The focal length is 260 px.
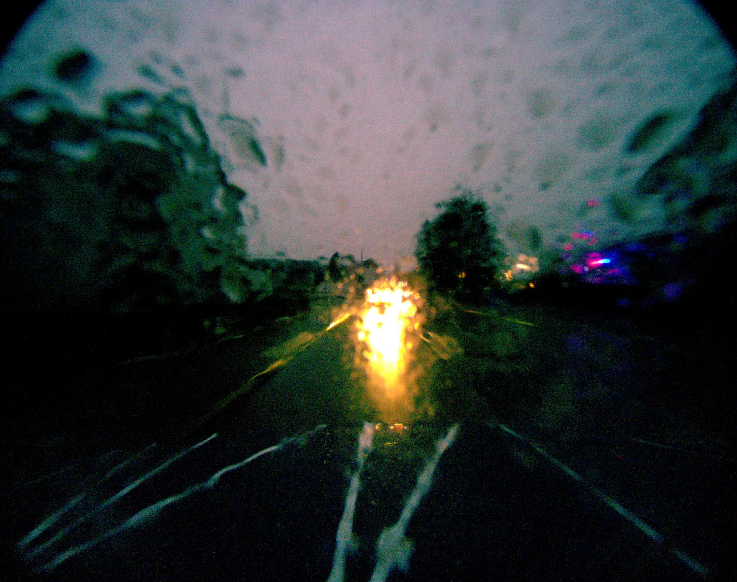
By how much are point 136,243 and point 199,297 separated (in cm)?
433

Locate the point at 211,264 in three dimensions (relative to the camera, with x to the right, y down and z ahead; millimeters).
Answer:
(-9200, -1694, 14987)

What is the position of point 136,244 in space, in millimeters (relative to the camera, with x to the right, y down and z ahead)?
(-9189, -1934, 10189)

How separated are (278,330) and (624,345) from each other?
11.8 meters

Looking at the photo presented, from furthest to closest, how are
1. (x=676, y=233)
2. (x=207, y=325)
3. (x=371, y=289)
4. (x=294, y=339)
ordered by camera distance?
(x=371, y=289) → (x=676, y=233) → (x=294, y=339) → (x=207, y=325)

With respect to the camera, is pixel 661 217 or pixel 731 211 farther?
pixel 661 217

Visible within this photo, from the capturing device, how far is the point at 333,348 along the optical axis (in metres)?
7.70

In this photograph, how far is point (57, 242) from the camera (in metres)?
7.63

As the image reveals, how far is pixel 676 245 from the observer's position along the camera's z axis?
41.9 feet

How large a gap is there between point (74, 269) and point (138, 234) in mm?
2790

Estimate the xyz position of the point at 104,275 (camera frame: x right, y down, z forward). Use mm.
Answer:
(-9135, -622, 8903)

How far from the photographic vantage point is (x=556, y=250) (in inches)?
1340

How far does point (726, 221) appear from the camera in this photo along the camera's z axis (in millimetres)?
11841

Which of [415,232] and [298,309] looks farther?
[415,232]

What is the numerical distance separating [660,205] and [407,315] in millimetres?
15356

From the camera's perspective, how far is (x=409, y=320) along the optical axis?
1364 cm

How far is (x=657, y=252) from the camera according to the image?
13726 mm

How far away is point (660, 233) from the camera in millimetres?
14688

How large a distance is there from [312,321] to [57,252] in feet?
28.8

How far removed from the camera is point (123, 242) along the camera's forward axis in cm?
962

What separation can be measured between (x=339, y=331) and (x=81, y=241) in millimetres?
8911

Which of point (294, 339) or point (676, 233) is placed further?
point (676, 233)

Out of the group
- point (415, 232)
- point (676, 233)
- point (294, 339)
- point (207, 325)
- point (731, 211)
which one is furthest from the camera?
point (415, 232)
